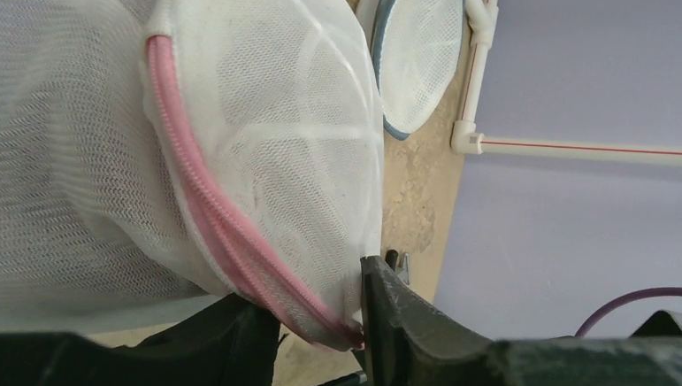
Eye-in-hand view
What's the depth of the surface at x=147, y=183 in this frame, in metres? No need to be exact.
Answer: 0.10 m
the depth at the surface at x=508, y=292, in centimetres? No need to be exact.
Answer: 63 cm
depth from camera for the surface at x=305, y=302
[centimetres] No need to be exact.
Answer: 10 cm
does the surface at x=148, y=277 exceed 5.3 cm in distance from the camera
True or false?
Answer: true
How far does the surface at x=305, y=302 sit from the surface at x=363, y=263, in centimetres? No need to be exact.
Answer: 3 cm
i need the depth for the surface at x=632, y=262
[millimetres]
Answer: 551 mm
